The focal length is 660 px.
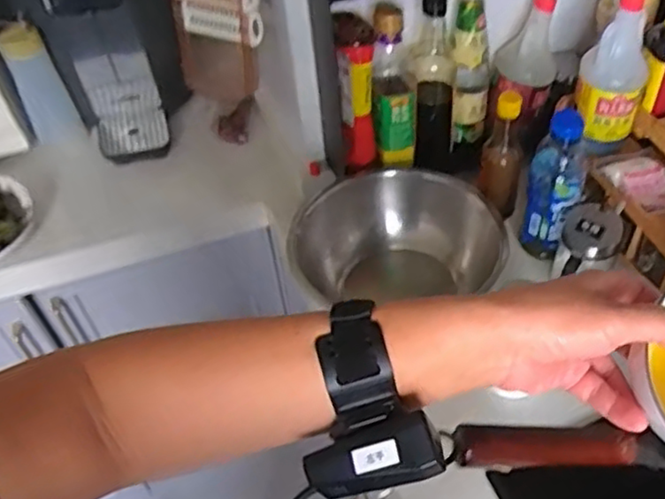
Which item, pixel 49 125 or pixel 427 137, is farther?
pixel 49 125

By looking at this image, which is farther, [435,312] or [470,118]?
[470,118]

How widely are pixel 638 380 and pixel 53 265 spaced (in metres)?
0.80

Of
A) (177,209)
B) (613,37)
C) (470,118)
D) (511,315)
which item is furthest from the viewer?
(177,209)

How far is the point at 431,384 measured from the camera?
364 millimetres

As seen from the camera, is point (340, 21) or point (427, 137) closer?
point (340, 21)

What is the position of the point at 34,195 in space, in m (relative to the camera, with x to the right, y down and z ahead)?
(-0.394, -0.069, 1.029)

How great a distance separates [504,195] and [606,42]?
233 mm

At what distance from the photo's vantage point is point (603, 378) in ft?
1.31

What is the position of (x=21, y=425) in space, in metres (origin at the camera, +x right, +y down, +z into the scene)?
(-0.132, 0.079, 0.324)

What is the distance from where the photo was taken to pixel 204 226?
100.7 cm

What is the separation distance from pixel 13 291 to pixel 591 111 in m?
0.79

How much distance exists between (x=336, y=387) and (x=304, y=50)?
0.61 metres

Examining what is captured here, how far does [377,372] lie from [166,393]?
0.10 metres

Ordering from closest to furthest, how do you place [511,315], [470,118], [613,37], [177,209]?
[511,315] → [613,37] → [470,118] → [177,209]

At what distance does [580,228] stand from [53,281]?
0.70 meters

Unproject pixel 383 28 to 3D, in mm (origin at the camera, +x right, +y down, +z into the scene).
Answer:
(66, -256, 795)

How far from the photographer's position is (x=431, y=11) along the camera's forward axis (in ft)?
2.61

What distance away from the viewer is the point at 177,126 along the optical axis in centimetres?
110.6

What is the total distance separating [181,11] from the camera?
34.81 inches

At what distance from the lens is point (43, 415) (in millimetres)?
330

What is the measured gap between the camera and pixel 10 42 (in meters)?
0.99

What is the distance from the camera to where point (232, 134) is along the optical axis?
108.2cm
